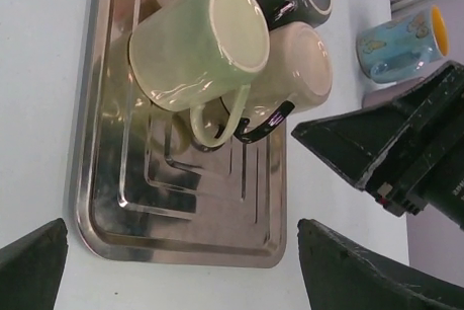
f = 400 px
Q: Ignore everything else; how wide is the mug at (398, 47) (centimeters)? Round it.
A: 10
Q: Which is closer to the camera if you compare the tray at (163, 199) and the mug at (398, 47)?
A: tray
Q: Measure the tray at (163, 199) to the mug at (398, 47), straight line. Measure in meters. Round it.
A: 0.50
